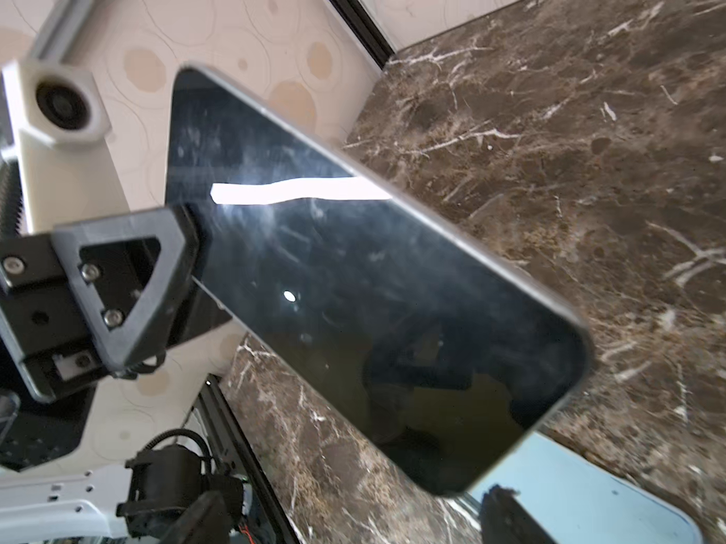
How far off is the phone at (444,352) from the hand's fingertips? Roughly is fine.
5 cm
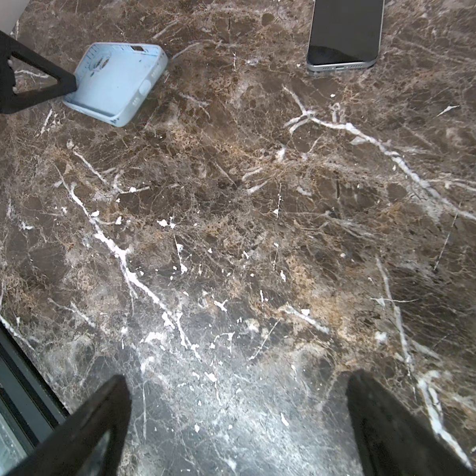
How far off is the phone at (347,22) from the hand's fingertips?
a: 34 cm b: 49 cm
a
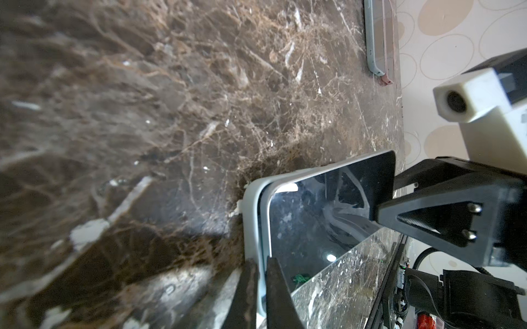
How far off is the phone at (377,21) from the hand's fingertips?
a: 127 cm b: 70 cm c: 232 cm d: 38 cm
d
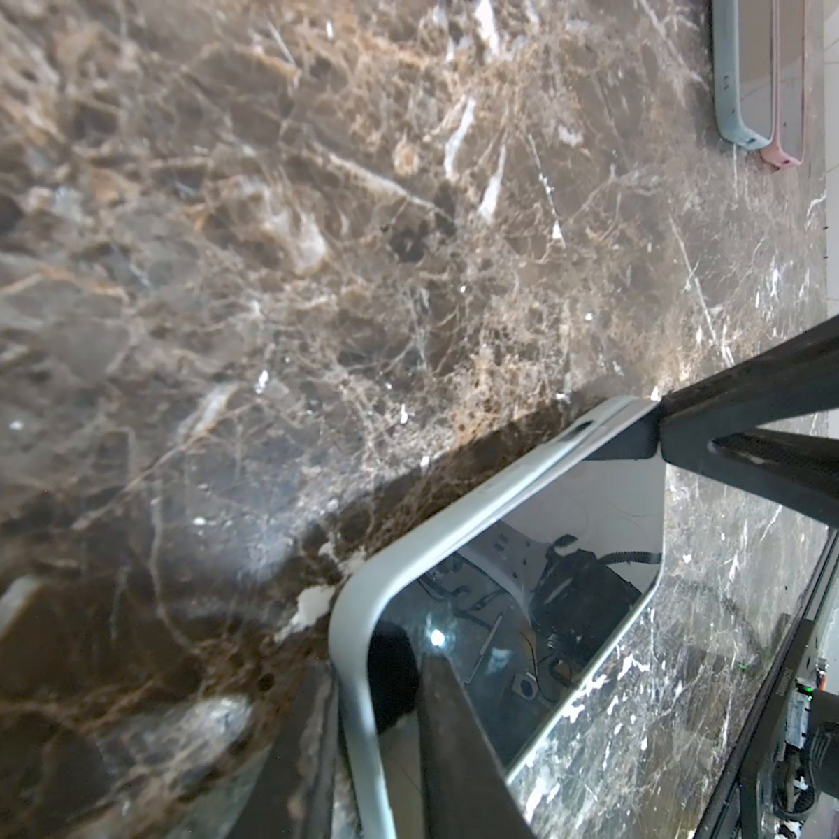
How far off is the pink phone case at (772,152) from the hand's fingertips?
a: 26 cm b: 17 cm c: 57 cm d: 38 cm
d
